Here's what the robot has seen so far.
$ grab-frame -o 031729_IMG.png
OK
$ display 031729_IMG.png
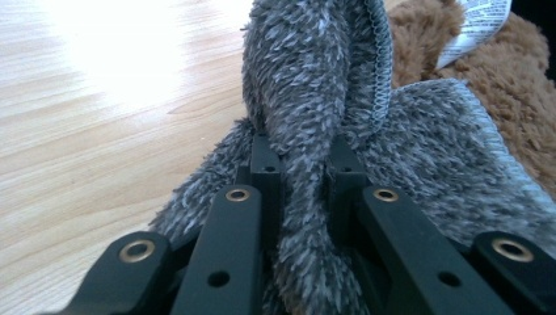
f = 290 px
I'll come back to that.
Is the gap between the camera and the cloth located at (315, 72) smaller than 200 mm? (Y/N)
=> Y
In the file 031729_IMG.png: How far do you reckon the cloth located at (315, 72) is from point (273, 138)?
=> 27 mm
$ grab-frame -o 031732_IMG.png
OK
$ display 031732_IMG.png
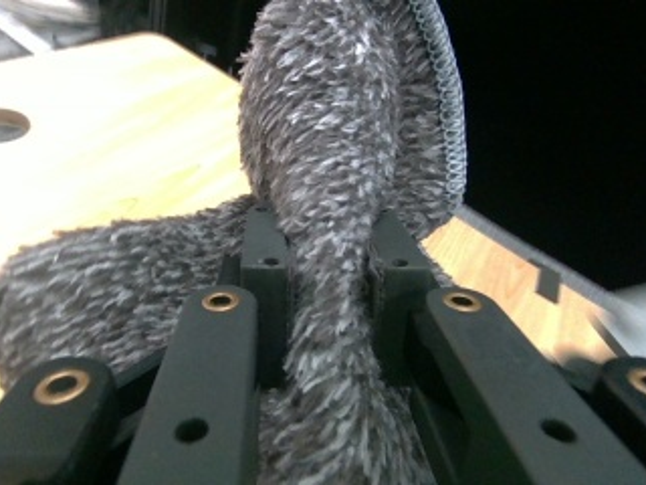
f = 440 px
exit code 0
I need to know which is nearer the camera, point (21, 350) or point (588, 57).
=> point (21, 350)
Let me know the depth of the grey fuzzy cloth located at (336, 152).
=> 102 mm
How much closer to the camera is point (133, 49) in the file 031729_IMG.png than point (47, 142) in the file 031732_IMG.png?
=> 61 mm
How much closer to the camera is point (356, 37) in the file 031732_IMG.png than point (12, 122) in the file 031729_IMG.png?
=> 98 mm
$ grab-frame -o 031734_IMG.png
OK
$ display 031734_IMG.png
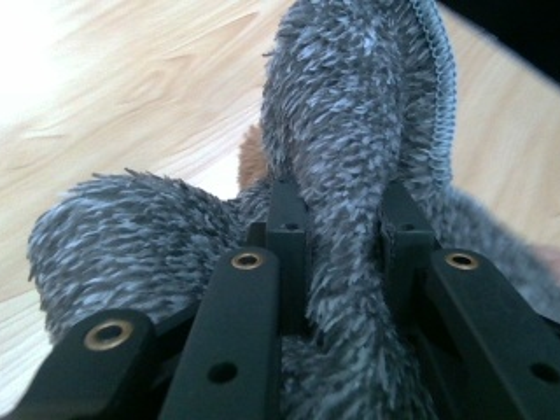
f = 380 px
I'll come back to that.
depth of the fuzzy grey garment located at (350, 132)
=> 97 mm
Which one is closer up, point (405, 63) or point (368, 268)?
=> point (368, 268)
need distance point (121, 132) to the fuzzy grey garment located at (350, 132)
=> 184 mm
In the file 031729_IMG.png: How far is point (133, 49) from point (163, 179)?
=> 155 mm
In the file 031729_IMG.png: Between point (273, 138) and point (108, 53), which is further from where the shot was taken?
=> point (108, 53)
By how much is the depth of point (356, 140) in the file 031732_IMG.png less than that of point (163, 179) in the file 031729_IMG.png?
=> 99 mm
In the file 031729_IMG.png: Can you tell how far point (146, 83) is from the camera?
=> 253 mm
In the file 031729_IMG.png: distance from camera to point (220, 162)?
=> 109 mm
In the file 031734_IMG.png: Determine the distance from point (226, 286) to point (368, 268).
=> 33 mm
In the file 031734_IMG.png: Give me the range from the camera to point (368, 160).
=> 95 mm
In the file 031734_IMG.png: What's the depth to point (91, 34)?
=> 268 mm
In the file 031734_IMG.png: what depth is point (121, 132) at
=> 239 mm
